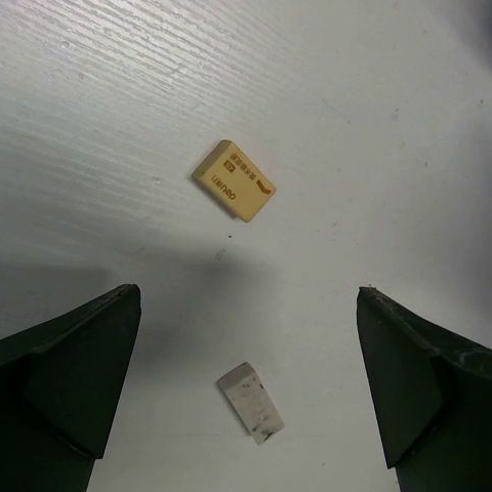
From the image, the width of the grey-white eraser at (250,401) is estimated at 2 cm.
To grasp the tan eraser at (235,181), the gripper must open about 2 cm.
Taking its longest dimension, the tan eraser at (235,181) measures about 3 cm.
